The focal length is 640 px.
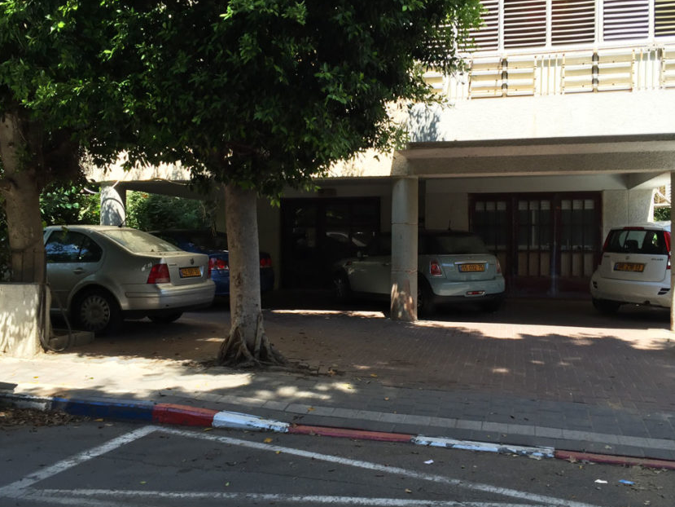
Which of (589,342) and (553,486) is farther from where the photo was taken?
(589,342)

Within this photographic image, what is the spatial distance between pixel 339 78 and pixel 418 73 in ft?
6.36

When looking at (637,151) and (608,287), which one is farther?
(608,287)

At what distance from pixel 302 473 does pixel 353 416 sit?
123 cm

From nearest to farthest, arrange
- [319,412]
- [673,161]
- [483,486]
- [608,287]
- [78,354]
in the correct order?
1. [483,486]
2. [319,412]
3. [78,354]
4. [673,161]
5. [608,287]

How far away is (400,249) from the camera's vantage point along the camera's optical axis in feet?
34.9

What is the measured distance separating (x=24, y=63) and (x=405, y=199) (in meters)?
6.24

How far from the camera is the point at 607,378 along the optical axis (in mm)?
7027

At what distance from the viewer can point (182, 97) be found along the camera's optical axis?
5679 mm

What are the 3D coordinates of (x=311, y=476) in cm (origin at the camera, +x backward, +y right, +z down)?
(-441, -18, 151)

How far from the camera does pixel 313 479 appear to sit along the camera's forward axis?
435 centimetres

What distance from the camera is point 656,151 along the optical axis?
947cm

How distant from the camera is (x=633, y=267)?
10800mm

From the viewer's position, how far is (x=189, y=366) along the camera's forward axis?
7.39 meters

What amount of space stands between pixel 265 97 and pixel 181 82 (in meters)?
0.80

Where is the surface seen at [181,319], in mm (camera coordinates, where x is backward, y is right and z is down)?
(-10906, -2624, 1117)

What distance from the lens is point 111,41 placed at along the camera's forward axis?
19.1ft

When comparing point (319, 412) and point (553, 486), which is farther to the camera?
point (319, 412)

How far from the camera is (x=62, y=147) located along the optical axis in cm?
811

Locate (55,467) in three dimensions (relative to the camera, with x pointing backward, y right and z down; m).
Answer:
(-4.57, -1.97, 1.49)

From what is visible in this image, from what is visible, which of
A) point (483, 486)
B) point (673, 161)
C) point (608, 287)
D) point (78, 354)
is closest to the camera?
point (483, 486)

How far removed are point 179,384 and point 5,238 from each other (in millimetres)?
4243

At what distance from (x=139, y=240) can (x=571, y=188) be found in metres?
9.75
